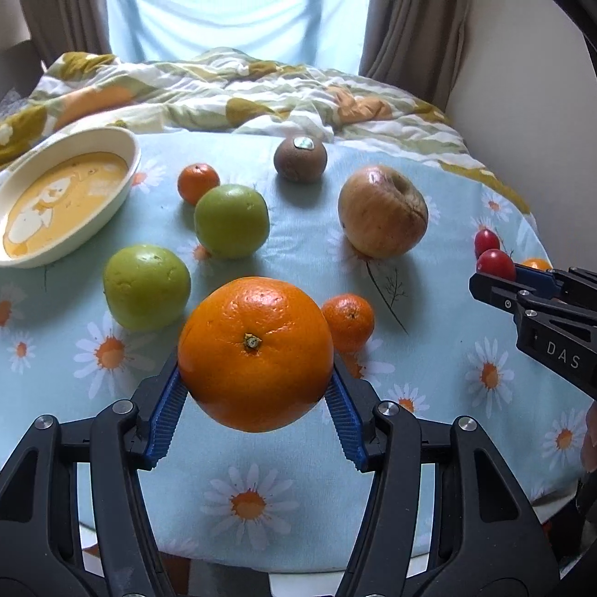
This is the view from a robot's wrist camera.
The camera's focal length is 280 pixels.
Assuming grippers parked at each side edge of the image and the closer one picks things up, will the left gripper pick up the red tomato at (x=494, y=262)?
no
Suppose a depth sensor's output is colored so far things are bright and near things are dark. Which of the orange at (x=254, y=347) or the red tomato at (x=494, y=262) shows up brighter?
the red tomato
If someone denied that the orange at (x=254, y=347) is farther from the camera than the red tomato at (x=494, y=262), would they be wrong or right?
right
